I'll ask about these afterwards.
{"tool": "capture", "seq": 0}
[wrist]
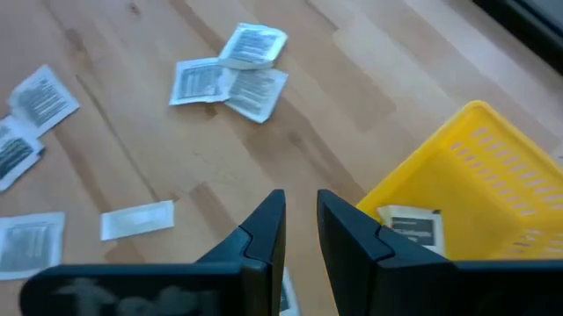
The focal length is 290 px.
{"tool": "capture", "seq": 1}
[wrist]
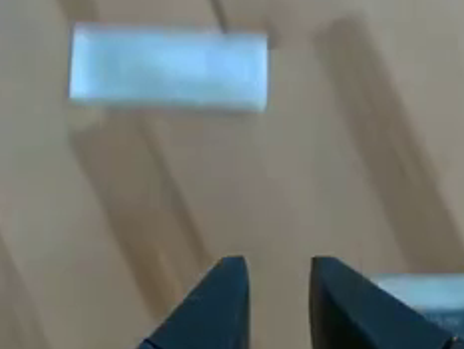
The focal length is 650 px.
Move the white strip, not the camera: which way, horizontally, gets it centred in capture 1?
Right.
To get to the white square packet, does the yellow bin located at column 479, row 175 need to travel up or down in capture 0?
Up.
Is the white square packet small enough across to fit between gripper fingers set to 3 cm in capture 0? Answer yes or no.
No.
